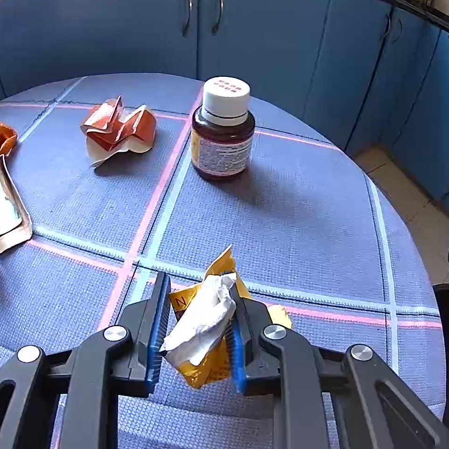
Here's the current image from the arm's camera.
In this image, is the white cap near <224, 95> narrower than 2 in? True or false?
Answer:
true
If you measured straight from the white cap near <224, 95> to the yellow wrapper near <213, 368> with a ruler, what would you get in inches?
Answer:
5.7 in
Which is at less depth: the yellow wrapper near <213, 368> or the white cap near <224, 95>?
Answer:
the yellow wrapper
